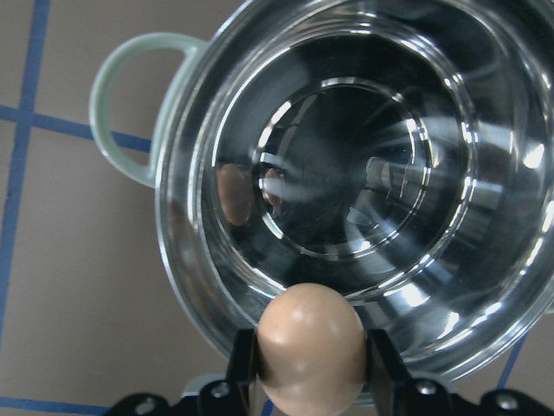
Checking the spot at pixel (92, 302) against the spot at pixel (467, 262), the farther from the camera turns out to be the spot at pixel (92, 302).
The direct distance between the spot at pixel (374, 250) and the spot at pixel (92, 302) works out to 22.7 centimeters.
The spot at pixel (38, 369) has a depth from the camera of 32.1 centimeters.
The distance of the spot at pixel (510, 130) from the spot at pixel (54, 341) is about 36.1 centimeters.
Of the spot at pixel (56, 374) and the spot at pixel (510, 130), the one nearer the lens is the spot at pixel (510, 130).
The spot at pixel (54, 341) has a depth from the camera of 31.8 centimeters.
